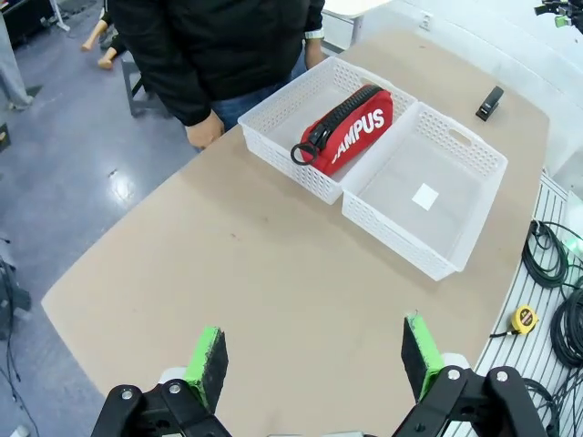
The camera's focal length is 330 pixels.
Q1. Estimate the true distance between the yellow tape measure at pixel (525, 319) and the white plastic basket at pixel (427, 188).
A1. 362 mm.

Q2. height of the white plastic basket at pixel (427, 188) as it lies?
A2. 72 mm.

